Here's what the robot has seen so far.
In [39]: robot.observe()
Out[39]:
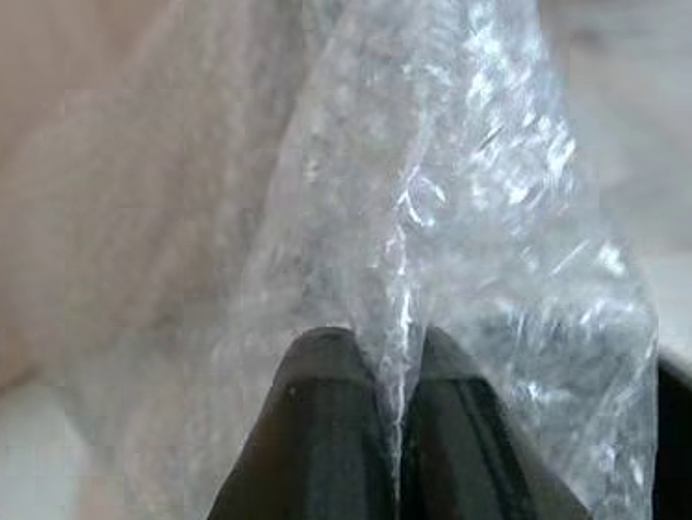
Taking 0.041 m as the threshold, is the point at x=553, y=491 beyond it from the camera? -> yes
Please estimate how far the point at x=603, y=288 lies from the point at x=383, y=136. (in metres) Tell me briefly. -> I get 0.04 m.
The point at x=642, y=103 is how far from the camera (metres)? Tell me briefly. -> 0.99 m or so.
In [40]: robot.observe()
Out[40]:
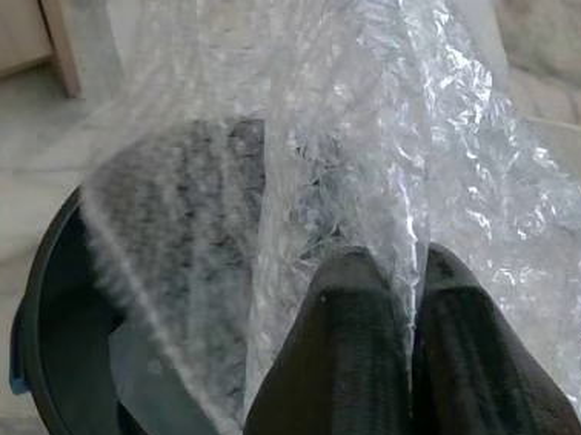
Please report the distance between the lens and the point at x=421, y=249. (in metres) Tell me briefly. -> The depth is 0.08 m.
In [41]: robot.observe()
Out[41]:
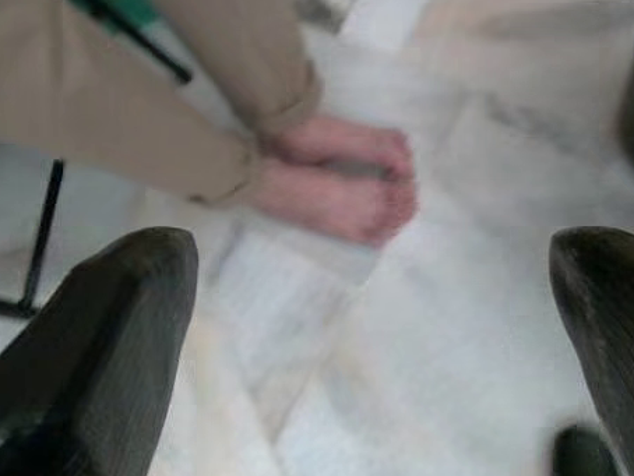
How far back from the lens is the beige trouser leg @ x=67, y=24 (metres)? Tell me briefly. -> I'd estimate 0.40 m.
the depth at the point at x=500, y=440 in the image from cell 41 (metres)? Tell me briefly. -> Roughly 0.62 m from the viewpoint.
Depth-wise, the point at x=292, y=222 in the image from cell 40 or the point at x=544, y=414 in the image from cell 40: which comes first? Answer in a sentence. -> It looks like the point at x=544, y=414 in the image from cell 40 is nearer.
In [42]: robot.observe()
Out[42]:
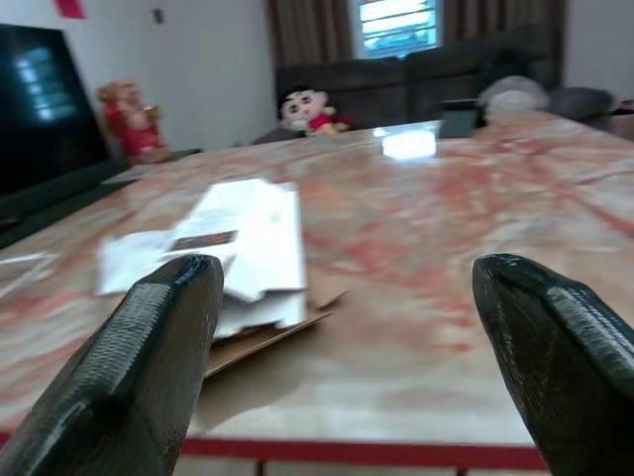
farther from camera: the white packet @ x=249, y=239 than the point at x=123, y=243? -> no
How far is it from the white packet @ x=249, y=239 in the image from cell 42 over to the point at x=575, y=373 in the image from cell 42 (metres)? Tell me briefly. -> Approximately 0.27 m.
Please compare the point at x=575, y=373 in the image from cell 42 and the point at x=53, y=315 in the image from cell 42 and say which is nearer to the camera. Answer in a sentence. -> The nearer one is the point at x=575, y=373 in the image from cell 42.
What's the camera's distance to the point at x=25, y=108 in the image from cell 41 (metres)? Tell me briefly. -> Close to 0.40 m.
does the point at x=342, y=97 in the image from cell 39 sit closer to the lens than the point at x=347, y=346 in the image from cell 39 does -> no
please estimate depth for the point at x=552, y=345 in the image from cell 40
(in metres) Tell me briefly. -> I'd say 0.12 m.
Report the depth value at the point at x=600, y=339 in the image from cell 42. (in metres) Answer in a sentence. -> The camera is 0.06 m from the point at x=600, y=339 in the image from cell 42.
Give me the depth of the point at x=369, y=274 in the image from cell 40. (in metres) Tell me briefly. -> It's about 0.08 m away.
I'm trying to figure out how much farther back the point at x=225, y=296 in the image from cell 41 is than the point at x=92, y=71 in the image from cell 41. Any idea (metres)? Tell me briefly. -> 0.33 m behind.
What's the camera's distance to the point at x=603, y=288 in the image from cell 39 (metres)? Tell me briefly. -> Somewhere near 0.13 m.
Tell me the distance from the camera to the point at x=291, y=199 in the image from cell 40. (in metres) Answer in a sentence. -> The camera is 0.12 m from the point at x=291, y=199 in the image from cell 40.
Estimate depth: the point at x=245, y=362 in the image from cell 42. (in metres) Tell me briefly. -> I'd say 0.25 m.
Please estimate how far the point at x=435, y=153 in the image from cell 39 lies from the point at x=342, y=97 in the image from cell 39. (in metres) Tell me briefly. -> About 0.02 m, straight-line.
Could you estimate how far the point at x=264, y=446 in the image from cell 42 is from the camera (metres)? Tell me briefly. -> It's about 0.19 m away.
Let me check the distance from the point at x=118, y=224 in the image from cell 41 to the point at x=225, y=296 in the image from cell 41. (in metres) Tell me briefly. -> They're about 0.21 m apart.
